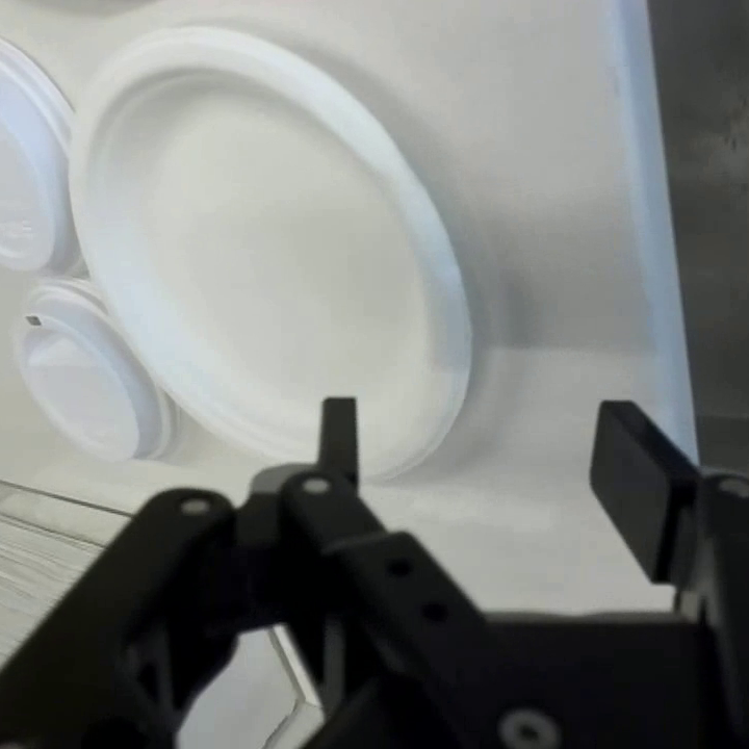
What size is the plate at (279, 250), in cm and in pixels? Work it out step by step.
Physical span: about 14.8 cm
Opposite edges: (133, 45), (409, 469)
Span in pixels = sqrt((409 - 133)^2 + (469 - 45)^2) = 506 px
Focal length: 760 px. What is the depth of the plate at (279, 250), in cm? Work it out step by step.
Depth = focal length * physical span / span in pixels = 760 * 14.8 / 506 = 22.2 cm
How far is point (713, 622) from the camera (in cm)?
9.1
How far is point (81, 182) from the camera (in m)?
0.252
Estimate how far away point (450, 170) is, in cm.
19.1
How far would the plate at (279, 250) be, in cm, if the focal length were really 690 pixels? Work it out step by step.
Depth = focal length * physical span / span in pixels = 690 * 14.8 / 506 = 20.2 cm
